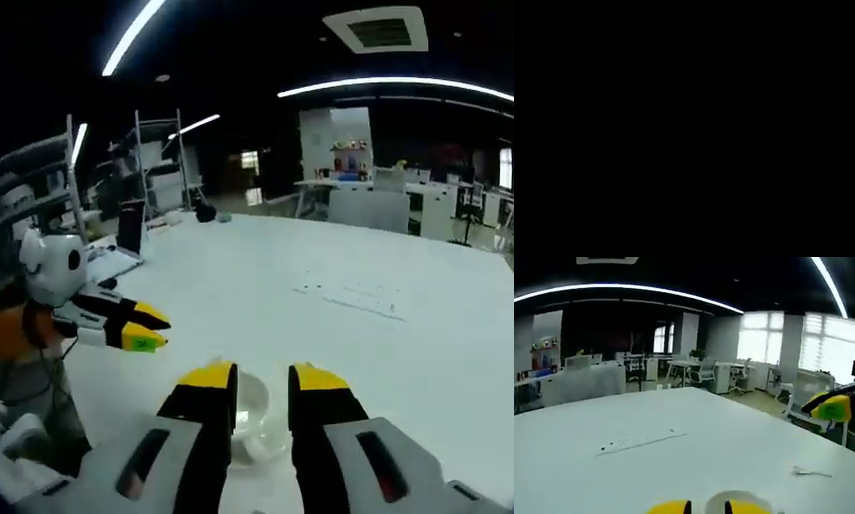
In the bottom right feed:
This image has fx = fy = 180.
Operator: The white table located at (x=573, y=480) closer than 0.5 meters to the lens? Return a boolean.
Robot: True
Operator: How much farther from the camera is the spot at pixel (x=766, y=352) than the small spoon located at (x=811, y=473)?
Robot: 4.53 meters.
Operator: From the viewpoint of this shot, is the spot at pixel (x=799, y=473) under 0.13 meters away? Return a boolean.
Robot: False
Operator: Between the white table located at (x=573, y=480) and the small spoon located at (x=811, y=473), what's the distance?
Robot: 0.59 meters.
